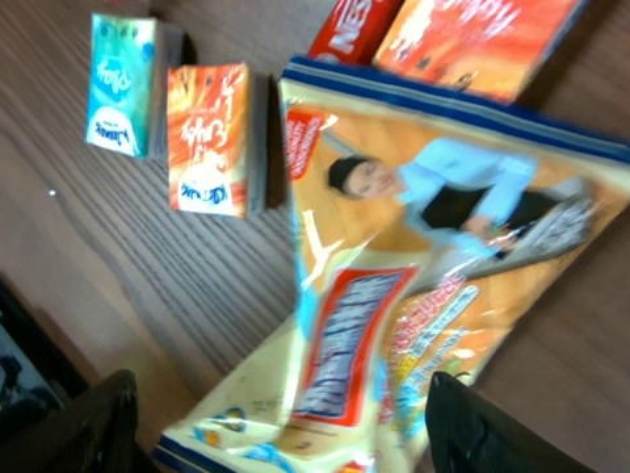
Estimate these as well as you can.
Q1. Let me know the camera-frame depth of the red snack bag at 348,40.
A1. 7.0 inches

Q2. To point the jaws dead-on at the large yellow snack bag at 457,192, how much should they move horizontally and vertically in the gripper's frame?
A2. right: 2.4 inches, up: 0.9 inches

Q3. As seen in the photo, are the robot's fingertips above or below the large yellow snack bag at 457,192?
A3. below

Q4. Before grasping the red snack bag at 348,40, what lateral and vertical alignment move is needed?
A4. right: 1.1 inches, up: 2.8 inches

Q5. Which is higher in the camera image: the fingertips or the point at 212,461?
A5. the fingertips

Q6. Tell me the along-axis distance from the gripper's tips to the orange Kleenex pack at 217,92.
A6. 5.6 inches

